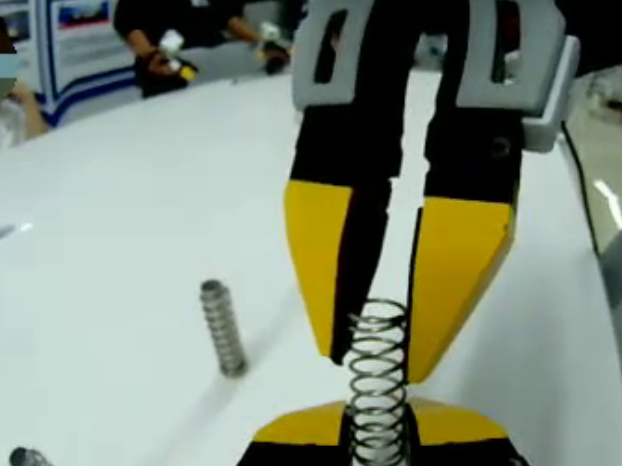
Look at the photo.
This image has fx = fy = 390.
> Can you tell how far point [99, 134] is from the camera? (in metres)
Somewhere near 0.768 metres.
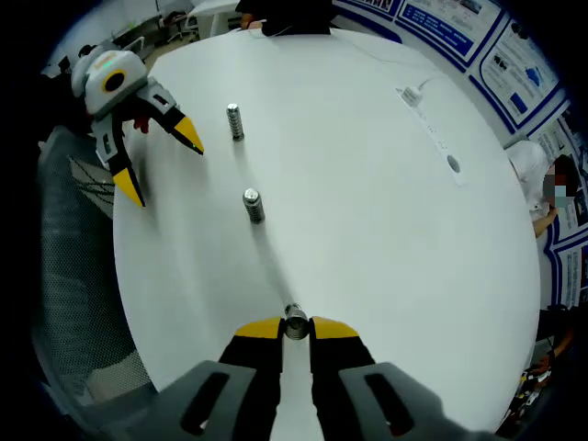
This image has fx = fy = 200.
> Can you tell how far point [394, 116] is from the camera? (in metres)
Somewhere near 0.287 metres.
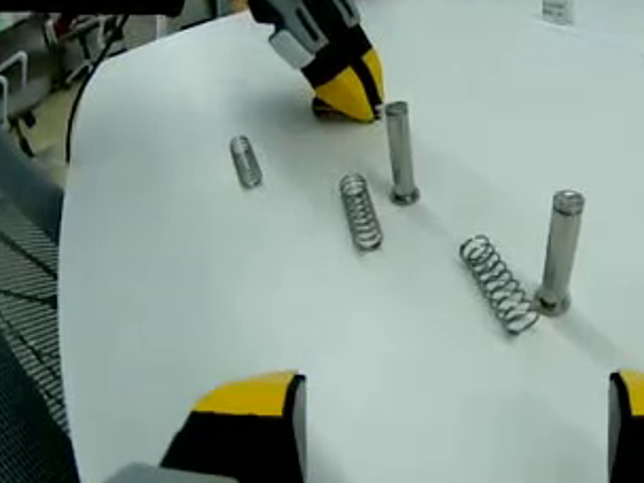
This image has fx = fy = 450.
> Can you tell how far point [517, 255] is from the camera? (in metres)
Somewhere near 0.198 metres.
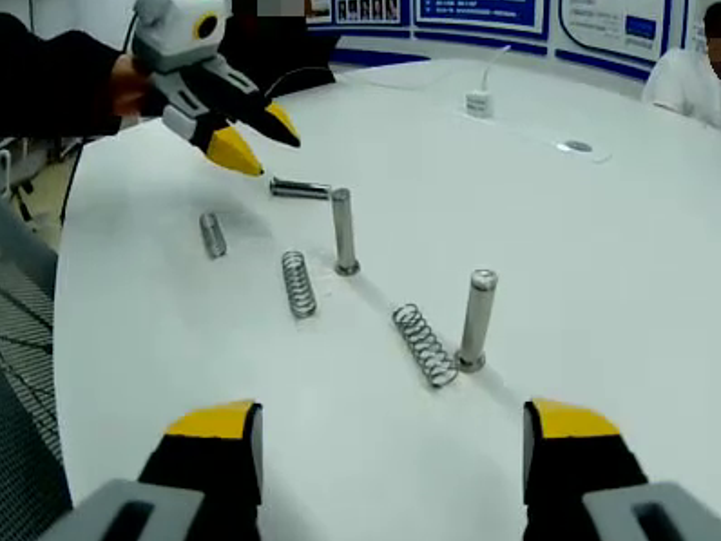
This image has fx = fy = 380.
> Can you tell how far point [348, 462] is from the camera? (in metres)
Somewhere near 0.151 metres.
